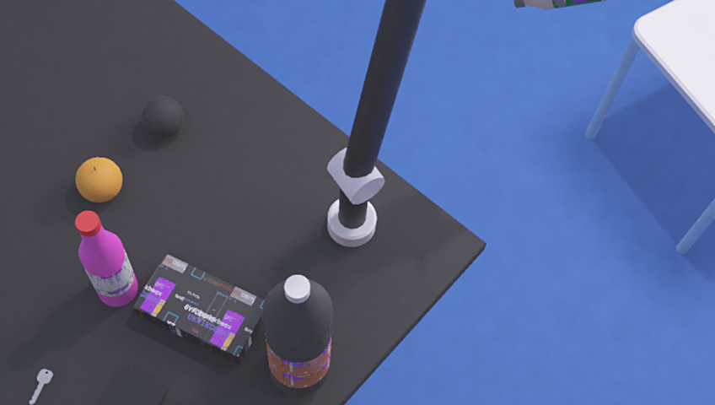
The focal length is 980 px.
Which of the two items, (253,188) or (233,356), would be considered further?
(253,188)

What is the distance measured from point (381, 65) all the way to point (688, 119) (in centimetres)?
170.7

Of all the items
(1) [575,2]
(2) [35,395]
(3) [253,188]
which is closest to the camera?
(1) [575,2]

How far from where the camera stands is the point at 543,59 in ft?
8.874

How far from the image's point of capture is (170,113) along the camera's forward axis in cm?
155.8

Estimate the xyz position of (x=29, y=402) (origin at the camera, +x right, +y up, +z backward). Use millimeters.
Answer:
(-466, -285, -1398)

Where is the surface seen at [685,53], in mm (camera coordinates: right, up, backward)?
(721, 328, -2165)

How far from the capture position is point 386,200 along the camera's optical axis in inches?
61.93

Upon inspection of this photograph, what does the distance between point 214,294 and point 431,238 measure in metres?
0.350

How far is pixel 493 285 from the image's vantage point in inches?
94.19

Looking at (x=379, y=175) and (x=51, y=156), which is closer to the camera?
(x=379, y=175)

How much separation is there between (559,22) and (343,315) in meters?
1.567

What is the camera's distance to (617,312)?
2.374 meters

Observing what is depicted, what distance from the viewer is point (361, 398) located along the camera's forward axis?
2251 mm

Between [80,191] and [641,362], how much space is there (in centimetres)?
141.6

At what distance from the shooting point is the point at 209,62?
1.679m

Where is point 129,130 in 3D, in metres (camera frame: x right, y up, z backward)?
(-0.374, 0.118, -1.611)

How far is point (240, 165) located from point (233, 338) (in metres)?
0.309

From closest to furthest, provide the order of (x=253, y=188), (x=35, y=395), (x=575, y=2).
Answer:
(x=575, y=2), (x=35, y=395), (x=253, y=188)

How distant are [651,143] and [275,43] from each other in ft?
3.423

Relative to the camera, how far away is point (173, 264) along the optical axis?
1.466m

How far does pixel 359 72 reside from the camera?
8.720ft

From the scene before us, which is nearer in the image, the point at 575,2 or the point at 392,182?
the point at 575,2
